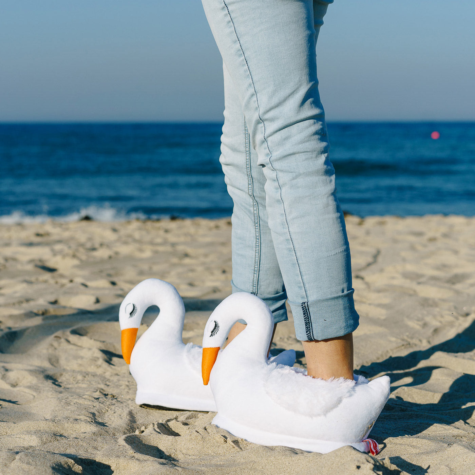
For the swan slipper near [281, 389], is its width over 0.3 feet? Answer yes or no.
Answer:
yes
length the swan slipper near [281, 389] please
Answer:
1.2 feet
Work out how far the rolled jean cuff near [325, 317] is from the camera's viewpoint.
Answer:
4.0 feet
